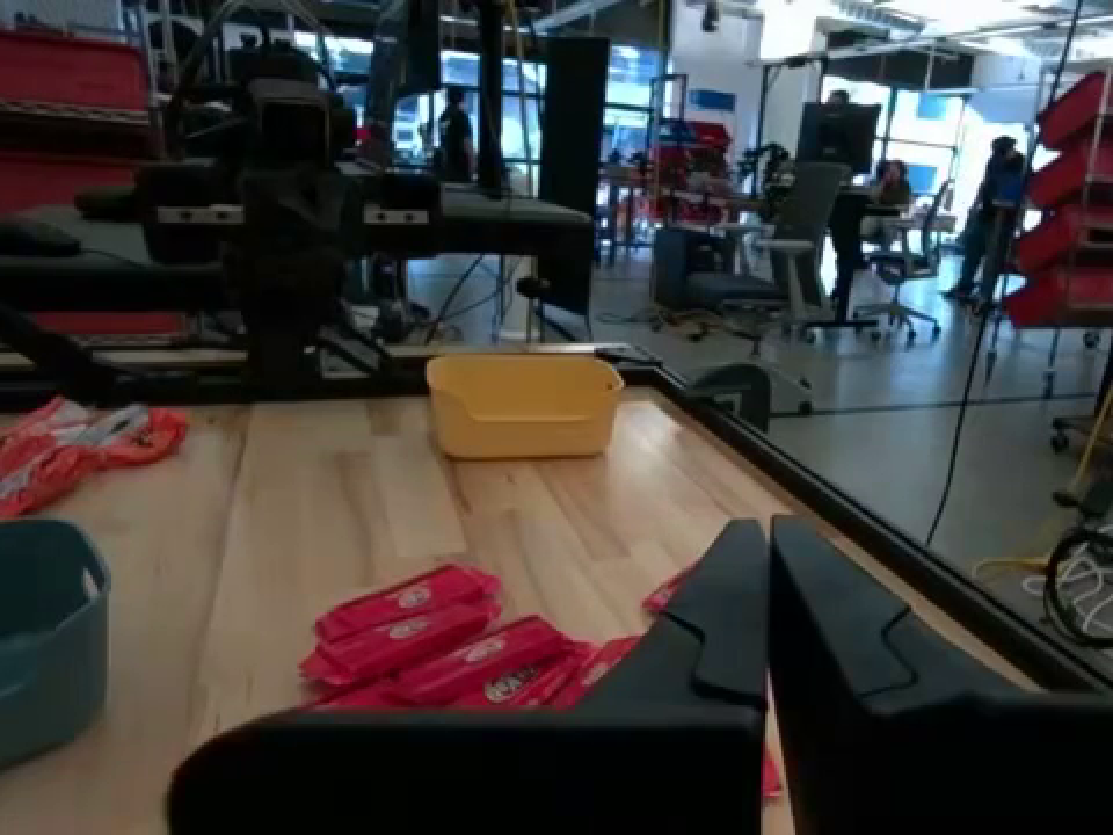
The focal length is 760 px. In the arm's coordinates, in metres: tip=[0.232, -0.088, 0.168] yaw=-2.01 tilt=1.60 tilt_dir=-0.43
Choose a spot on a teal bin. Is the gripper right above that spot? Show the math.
Teal bin: pixel (15, 571)
Spot straight below the gripper: below the picture
Error right in the picture ≈ -0.295 m
Error up in the picture ≈ 0.195 m
Picture right, in the arm's axes = (cos(yaw), sin(yaw)) = (cos(-2.01), sin(-2.01)) = (-0.425, -0.905)
Picture up, in the arm's axes = (-sin(yaw), cos(yaw)) = (0.905, -0.425)
Move = error right × picture right + error up × picture up = -0.295 × (-0.425, -0.905) + 0.195 × (0.905, -0.425) = (0.302, 0.184) m
Target = tip + move = (0.232, -0.088) + (0.302, 0.184) = (0.534, 0.096) m
Distance to move = √(0.302² + 0.184²) = 0.354 m
Lined up (within 0.02 m)? 0.354 ≥ 0.02, so no
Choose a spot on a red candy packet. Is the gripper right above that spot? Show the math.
Red candy packet: pixel (453, 583)
Spot straight below the gripper: below the picture
Error right in the picture ≈ -0.117 m
Error up in the picture ≈ 0.260 m
Picture right, in the arm's axes = (cos(yaw), sin(yaw)) = (cos(-2.01), sin(-2.01)) = (-0.425, -0.905)
Picture up, in the arm's axes = (-sin(yaw), cos(yaw)) = (0.905, -0.425)
Move = error right × picture right + error up × picture up = -0.117 × (-0.425, -0.905) + 0.260 × (0.905, -0.425) = (0.285, -0.005) m
Target = tip + move = (0.232, -0.088) + (0.285, -0.005) = (0.517, -0.093) m
Distance to move = √(0.285² + (-0.005)²) = 0.285 m
Lined up (within 0.02 m)? 0.285 ≥ 0.02, so no
